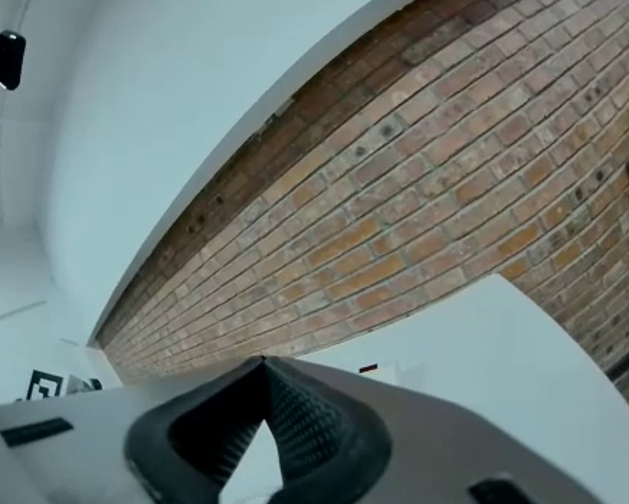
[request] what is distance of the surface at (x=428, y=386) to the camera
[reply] 34.7 centimetres.
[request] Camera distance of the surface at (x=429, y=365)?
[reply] 39.2 centimetres.
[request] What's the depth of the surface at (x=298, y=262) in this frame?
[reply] 64.7 centimetres.
